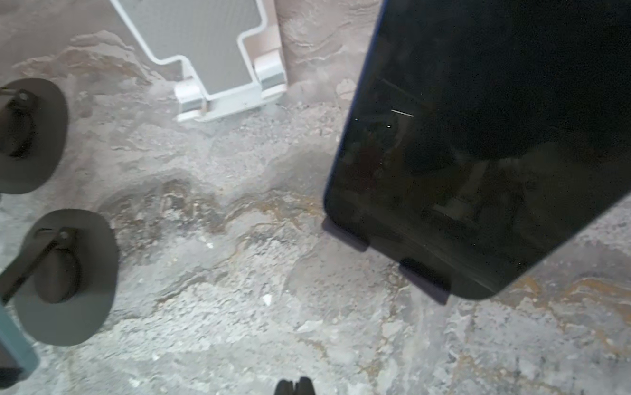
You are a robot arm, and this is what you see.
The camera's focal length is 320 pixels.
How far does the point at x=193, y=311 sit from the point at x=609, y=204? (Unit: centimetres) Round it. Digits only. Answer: 19
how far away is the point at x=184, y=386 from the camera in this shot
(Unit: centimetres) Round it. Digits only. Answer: 17
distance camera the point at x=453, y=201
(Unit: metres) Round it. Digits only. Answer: 0.10
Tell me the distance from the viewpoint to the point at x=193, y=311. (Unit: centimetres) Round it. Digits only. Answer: 18
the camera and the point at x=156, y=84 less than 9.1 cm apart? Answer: no
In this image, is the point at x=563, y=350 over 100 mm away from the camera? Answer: yes
